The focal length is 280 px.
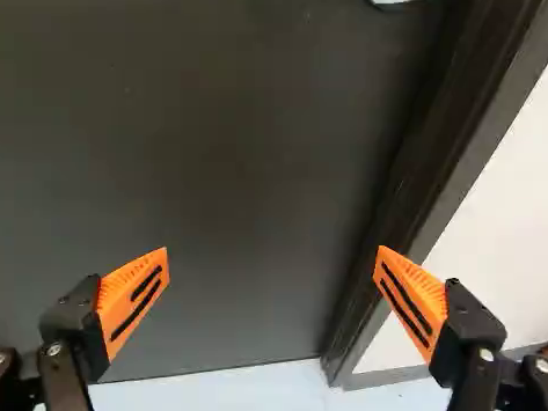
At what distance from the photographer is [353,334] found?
64.0 cm

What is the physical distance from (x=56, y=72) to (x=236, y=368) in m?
0.88

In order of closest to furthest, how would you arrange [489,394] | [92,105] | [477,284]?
1. [489,394]
2. [92,105]
3. [477,284]

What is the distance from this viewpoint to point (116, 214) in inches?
15.87

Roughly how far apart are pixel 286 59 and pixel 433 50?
6.46 inches

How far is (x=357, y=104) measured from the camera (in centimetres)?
33.5

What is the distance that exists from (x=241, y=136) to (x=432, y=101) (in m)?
0.23

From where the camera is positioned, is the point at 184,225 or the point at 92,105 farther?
the point at 184,225

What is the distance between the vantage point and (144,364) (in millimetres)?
792

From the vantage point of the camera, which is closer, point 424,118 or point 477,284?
point 424,118

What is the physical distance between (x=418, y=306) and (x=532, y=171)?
0.37 m

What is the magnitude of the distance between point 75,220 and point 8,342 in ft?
1.59

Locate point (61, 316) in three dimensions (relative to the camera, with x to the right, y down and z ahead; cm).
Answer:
(-8.2, 4.3, 10.6)

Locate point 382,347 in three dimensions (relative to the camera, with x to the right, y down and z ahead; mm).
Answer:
(277, 363, 731)

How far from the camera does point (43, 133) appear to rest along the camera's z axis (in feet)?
1.00

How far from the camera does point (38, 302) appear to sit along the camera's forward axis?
0.53 m

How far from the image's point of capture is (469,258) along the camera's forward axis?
50.5cm

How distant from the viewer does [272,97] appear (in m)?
0.32

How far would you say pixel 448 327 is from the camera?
118 millimetres

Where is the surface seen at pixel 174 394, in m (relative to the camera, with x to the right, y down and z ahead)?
(-0.285, 0.537, 0.801)

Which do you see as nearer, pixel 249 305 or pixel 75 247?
pixel 75 247

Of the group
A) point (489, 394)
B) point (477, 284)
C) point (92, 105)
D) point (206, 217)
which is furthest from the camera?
point (477, 284)

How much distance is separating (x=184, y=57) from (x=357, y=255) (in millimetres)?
454
